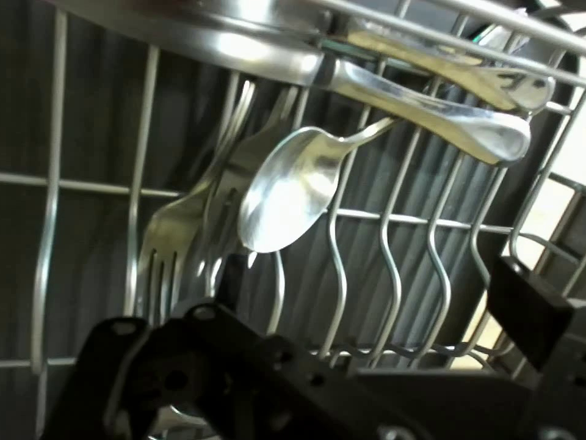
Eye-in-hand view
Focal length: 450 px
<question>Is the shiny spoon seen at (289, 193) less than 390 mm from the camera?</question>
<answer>Yes.</answer>
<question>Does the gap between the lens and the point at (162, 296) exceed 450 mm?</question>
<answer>No.</answer>
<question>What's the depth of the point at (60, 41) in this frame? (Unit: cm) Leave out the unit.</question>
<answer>14.7</answer>
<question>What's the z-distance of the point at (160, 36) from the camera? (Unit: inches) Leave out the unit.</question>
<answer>5.9</answer>
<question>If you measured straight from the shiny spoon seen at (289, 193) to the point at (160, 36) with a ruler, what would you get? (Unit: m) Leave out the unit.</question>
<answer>0.073</answer>
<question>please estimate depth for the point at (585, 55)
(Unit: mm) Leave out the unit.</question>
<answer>133</answer>
